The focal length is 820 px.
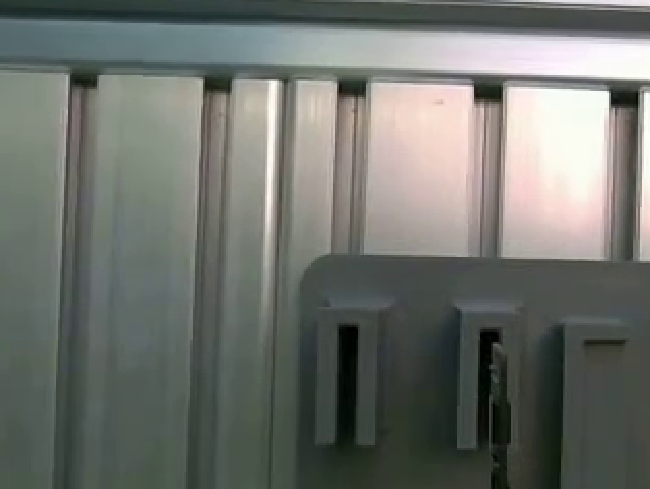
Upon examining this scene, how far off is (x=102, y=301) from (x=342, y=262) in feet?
0.234

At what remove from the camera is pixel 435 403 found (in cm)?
22.6

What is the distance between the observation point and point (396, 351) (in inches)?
9.01

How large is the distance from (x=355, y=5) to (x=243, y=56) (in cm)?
3.6

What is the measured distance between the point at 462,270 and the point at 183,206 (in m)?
0.083

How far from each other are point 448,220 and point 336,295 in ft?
0.126

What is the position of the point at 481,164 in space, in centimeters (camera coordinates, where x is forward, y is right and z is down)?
(23.7, 4.6, -2.3)

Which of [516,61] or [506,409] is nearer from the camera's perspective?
[506,409]

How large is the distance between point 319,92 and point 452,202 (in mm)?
50

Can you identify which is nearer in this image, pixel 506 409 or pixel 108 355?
pixel 506 409

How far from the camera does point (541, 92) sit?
0.767 feet

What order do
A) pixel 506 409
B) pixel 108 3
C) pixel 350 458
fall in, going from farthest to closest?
1. pixel 108 3
2. pixel 350 458
3. pixel 506 409

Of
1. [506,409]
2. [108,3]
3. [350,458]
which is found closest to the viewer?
[506,409]

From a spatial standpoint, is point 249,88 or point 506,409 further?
point 249,88

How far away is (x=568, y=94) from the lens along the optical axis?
9.16 inches

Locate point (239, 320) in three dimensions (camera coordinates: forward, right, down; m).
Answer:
(0.242, -0.024, 0.022)

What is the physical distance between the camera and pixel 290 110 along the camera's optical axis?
244 mm

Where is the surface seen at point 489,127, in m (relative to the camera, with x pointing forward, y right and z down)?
(0.239, 0.048, -0.034)

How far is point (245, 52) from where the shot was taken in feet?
0.804

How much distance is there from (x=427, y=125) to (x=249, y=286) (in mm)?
69

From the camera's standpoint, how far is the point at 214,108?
0.248 meters

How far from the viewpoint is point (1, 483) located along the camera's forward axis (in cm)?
24.7

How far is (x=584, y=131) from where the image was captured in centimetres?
23.1
